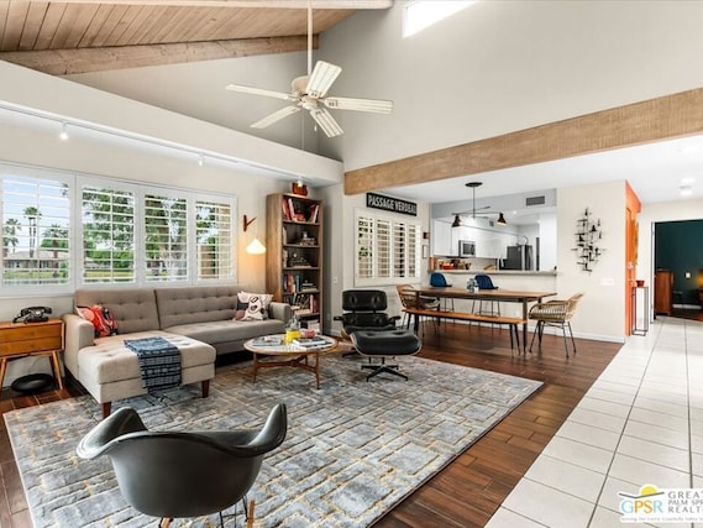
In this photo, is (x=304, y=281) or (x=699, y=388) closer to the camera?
(x=699, y=388)

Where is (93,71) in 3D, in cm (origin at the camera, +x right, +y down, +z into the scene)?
(-297, -221, 408)

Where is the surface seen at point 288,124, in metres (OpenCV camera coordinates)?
(-1.09, -2.39, 6.23)

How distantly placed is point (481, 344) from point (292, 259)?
3.31 m

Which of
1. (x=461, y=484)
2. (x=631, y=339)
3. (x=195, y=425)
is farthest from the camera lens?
(x=631, y=339)

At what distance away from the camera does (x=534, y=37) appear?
425 centimetres

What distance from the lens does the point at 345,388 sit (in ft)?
12.0

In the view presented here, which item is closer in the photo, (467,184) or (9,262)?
(9,262)

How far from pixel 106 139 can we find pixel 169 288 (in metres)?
1.89

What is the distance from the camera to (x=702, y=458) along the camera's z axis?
246 centimetres

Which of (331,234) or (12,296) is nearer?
(12,296)

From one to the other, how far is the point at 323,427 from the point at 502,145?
12.5ft

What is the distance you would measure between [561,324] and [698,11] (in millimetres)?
3882

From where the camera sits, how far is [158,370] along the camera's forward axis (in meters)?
3.05

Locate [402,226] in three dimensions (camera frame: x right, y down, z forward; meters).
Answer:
(1.05, -0.78, 7.75)

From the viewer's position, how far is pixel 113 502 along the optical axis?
185 cm

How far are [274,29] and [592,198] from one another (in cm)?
583

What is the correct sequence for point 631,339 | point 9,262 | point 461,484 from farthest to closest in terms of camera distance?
point 631,339
point 9,262
point 461,484

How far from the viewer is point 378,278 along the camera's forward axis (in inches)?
276

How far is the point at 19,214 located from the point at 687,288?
14.6 meters

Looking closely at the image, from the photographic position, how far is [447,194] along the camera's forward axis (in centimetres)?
759

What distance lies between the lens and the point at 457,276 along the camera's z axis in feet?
26.8

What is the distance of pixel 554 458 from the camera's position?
244cm
